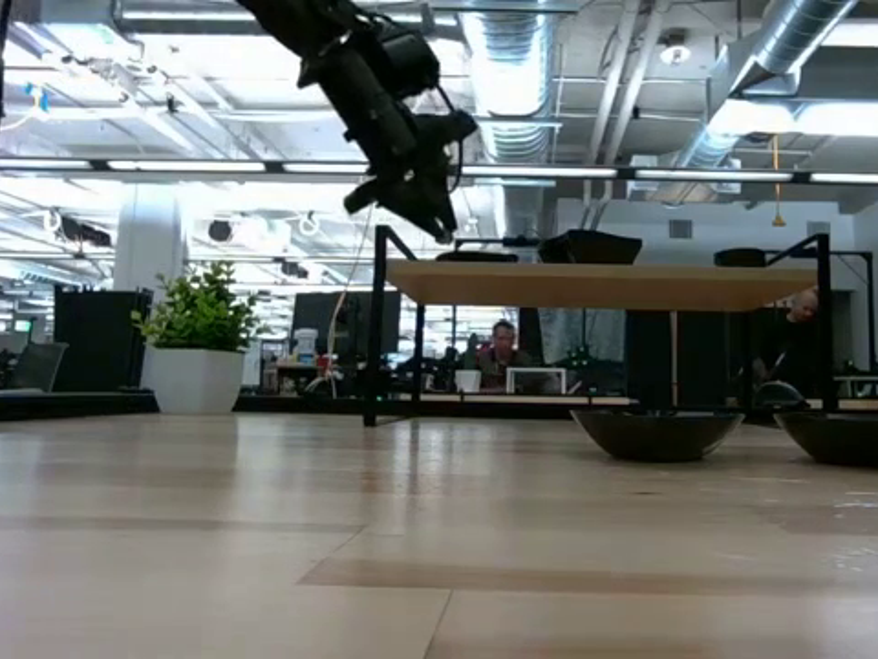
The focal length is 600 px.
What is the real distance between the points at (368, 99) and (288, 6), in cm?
10.5
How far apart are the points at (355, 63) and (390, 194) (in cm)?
13.4
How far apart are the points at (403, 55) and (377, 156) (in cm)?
11.8
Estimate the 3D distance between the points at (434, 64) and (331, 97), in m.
0.13
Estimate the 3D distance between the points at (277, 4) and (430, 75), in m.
0.17
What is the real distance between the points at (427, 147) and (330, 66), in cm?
13.3
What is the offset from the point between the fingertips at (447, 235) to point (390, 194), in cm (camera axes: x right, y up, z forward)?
-6.0, 4.2, -1.4
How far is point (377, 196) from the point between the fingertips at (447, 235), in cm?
8.7
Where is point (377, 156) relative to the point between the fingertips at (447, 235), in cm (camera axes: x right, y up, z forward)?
-6.7, 7.5, -4.6
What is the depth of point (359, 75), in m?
0.60
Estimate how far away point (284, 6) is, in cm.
55.9
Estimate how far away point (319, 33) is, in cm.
58.2
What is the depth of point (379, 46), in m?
0.63
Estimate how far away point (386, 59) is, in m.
0.63
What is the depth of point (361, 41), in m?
0.62
